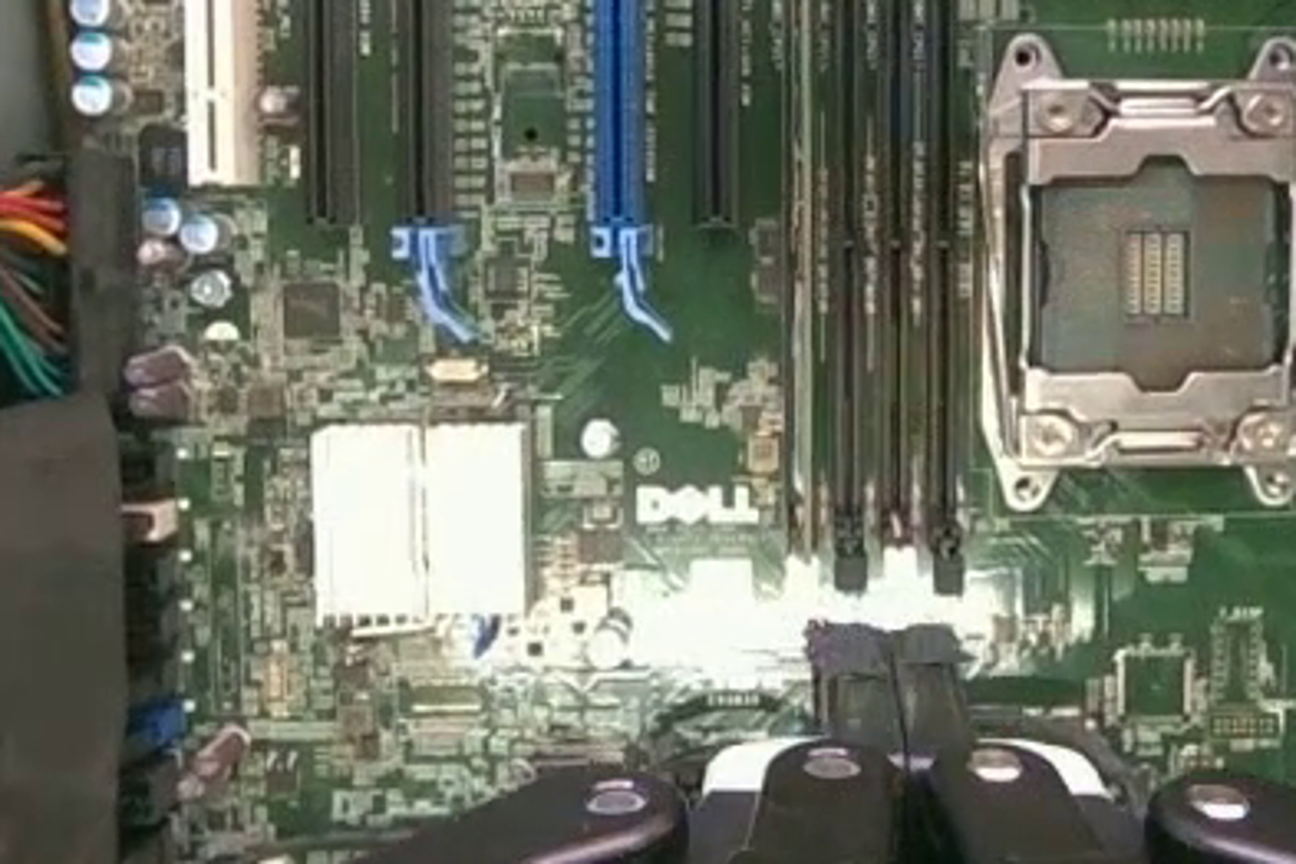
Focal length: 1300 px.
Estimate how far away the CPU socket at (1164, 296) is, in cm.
28.6
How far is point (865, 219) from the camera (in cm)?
28.5
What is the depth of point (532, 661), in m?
0.289
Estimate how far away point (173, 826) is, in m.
0.287
